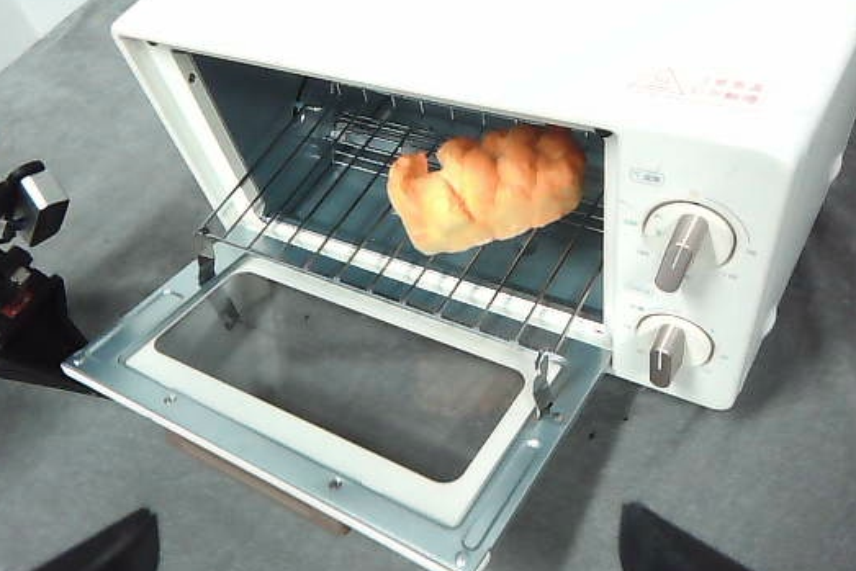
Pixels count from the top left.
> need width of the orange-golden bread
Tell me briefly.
5.6 cm wide.
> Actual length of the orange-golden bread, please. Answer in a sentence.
It measures roughly 10.5 cm.
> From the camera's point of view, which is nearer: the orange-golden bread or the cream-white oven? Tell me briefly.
The cream-white oven, I think.
